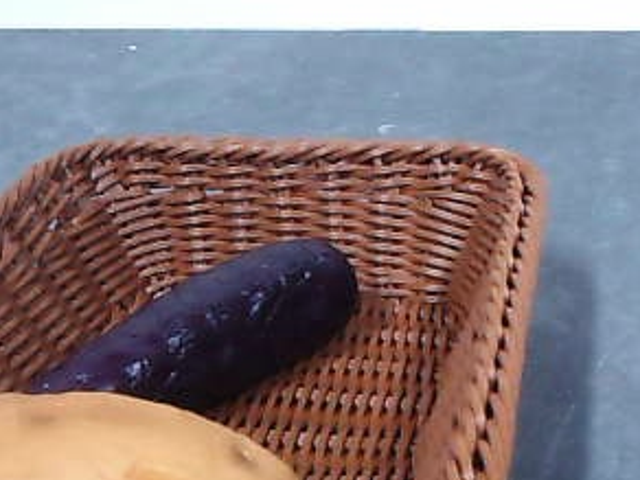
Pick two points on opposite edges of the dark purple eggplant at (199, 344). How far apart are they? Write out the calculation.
True span ≈ 3.9 cm
Edges: (171, 291), (228, 398)
Span in pixels = √((228 - 171)² + (398 - 291)²) = 121 px
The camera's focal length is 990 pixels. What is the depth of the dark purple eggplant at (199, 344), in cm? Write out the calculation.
Depth = focal length · true span / span in pixels = 990 · 3.9 / 121 = 31.9 cm
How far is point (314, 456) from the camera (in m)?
0.313
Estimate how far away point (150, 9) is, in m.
0.707
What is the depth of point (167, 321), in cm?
30.7
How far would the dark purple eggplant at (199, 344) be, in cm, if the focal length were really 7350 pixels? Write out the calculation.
Depth = focal length · true span / span in pixels = 7350 · 3.9 / 121 = 236.9 cm
